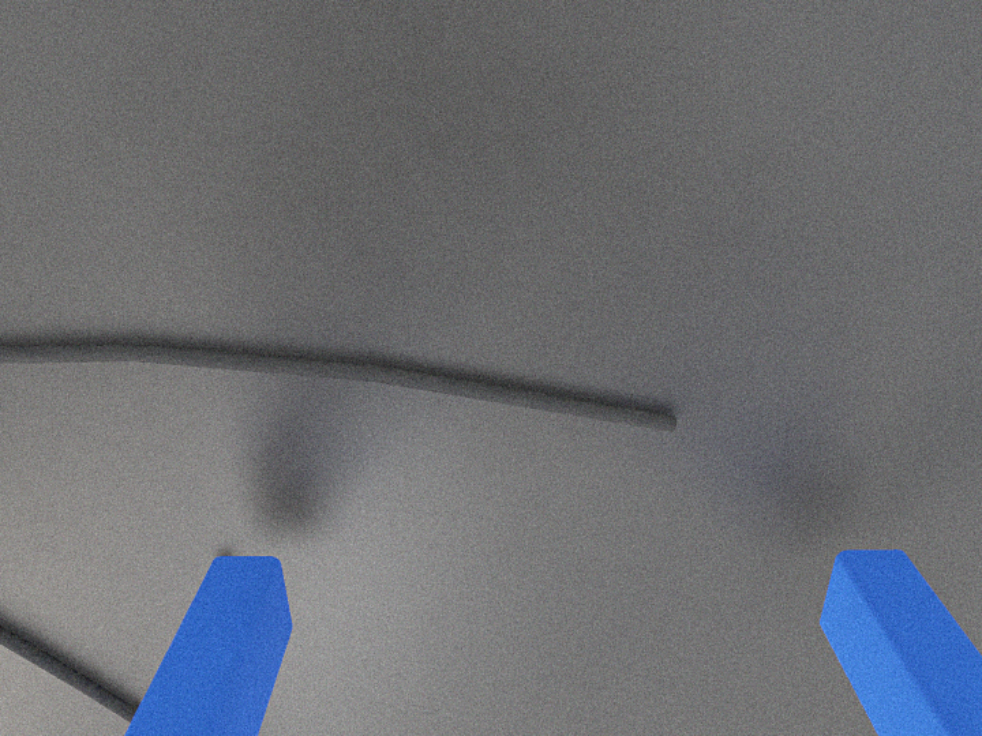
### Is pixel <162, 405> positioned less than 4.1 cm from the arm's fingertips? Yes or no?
no

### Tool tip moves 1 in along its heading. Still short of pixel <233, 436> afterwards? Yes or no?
no

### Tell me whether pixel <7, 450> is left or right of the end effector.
left

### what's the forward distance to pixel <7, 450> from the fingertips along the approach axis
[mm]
12 mm

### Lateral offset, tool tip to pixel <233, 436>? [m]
0.061 m to the left

